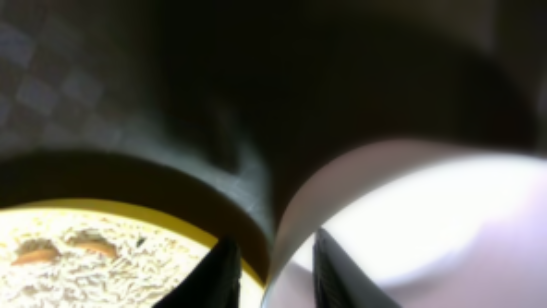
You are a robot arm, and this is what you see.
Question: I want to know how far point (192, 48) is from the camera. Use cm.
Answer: 10.2 centimetres.

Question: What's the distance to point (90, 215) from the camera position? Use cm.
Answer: 11.5 centimetres.

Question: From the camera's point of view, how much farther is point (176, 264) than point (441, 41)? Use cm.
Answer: 2.0 centimetres.

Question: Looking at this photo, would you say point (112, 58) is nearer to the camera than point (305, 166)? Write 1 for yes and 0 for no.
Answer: 1

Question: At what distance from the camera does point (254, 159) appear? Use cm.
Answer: 11.9 centimetres.

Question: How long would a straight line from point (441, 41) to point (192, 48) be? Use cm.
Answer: 9.6 centimetres.

